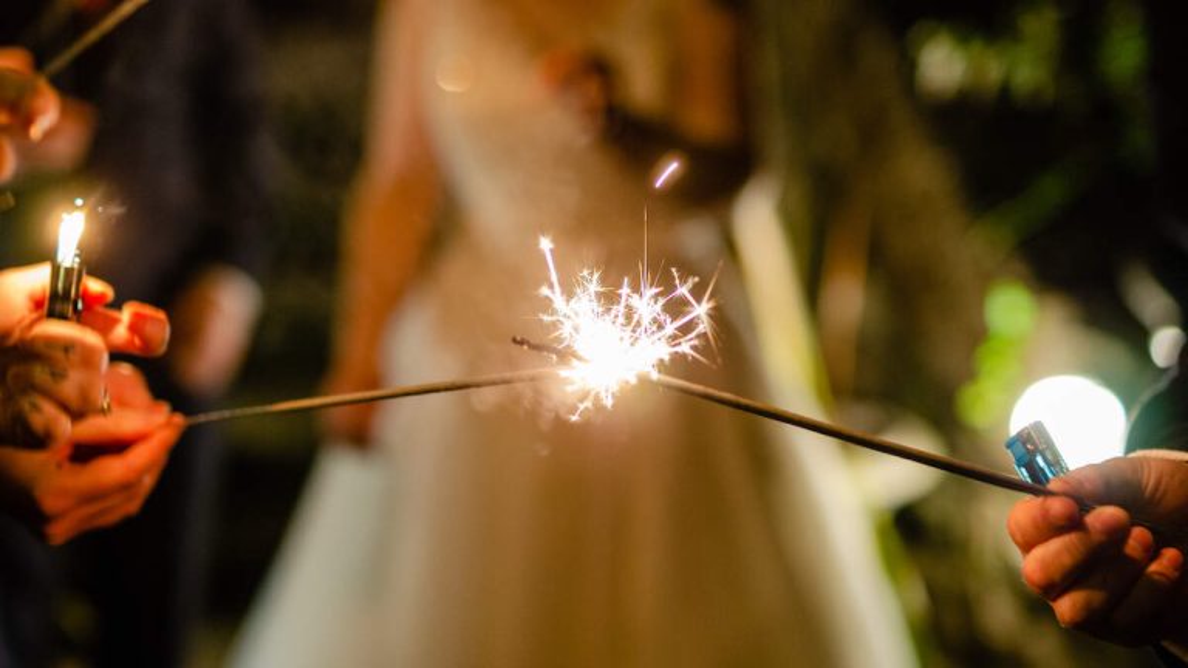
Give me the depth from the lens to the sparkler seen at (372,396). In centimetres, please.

68.2 centimetres

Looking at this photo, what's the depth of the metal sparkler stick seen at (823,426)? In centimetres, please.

64.5 centimetres

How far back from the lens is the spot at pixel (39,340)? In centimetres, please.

70.0 centimetres

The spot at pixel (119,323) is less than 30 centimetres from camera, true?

nope

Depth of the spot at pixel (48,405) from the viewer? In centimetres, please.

69.8 centimetres

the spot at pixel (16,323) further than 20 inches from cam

yep

